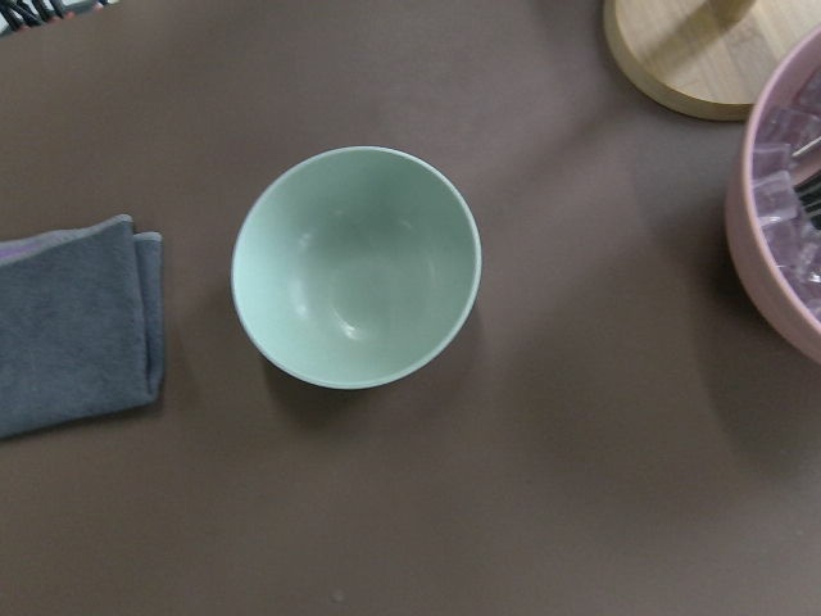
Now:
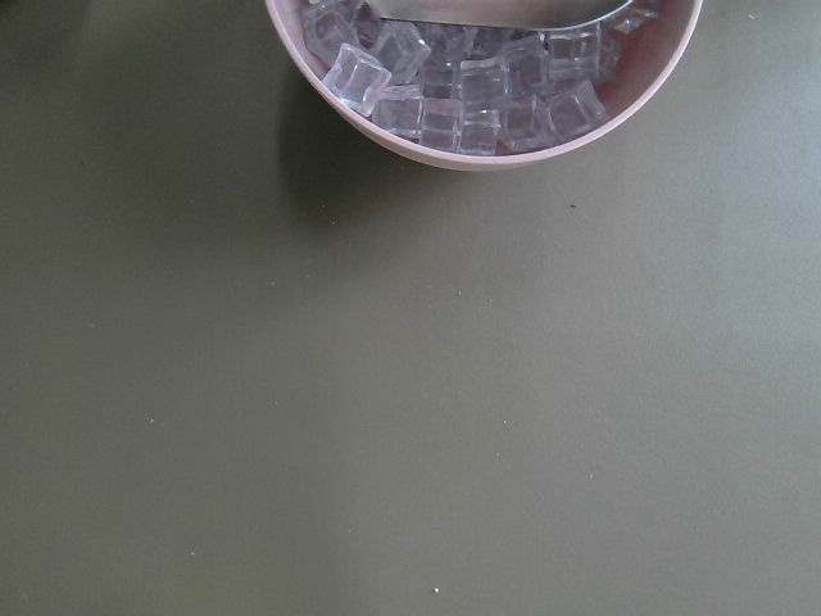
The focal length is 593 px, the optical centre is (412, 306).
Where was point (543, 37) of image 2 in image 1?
out of view
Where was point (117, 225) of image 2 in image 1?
[630, 544]
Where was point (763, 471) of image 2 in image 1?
out of view
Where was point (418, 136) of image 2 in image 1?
out of view
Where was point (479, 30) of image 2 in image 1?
out of view
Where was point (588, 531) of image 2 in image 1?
out of view
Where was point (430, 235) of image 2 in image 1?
out of view
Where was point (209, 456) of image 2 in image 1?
out of view
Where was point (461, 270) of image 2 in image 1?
out of view
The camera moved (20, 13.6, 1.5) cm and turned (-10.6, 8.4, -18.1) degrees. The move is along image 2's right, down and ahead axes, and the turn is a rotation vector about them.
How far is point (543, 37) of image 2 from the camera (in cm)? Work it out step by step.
Match in image 1: out of view, so can't triangulate
Estimated depth ~ 29.1 cm
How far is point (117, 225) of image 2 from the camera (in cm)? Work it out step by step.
Match in image 1: (630, 544)
Lens distortion: small
Without the rotation = (630, 544) rotated by (10.6, -8.4, 18.1) degrees = (467, 457)
Shift in x = 467 - 117 = 350 px
Pixels from centre = 467 - 412 = 55 px
Depth = (focal length * move right - pixels from centre * move ahead) / shift = (593 * 20 - 55 * 1.5) / 350 = (11860 - 82.5) / 350 = 11777.5 / 350 = 33.6 cm
